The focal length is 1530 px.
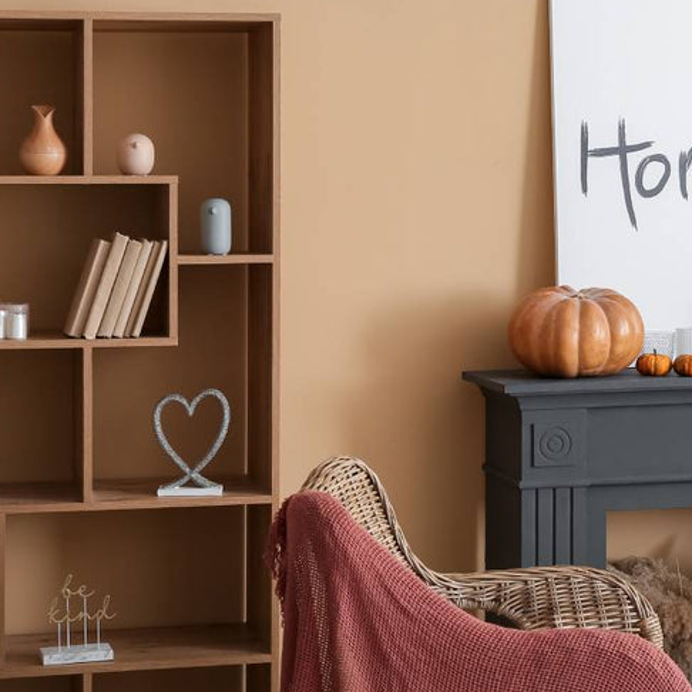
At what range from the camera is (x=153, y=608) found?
141 inches

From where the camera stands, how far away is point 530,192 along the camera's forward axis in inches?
144

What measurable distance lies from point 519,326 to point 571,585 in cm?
71

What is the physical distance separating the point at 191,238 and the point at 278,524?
0.99 m

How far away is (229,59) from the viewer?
3514 mm

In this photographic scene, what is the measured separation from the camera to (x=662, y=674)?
2.36 metres

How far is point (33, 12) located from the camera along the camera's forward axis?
127 inches

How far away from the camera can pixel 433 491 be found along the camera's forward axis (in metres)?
3.66

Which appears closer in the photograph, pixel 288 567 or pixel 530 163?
pixel 288 567

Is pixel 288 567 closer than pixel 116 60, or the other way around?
pixel 288 567

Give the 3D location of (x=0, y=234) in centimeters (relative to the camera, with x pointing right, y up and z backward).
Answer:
(-77, 25, -344)

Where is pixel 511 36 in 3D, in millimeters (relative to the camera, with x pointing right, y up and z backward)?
(394, 735, -3615)

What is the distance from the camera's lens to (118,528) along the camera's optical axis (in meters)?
3.56

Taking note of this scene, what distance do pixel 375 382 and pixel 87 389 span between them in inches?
28.7

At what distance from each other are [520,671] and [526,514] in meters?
0.95

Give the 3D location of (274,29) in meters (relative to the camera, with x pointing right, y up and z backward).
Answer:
(-0.15, 0.67, -3.22)

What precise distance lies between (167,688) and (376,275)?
3.59 ft

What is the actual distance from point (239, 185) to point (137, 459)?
676 millimetres

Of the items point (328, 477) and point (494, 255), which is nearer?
point (328, 477)

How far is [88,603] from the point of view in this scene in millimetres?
3537

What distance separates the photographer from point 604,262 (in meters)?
3.63
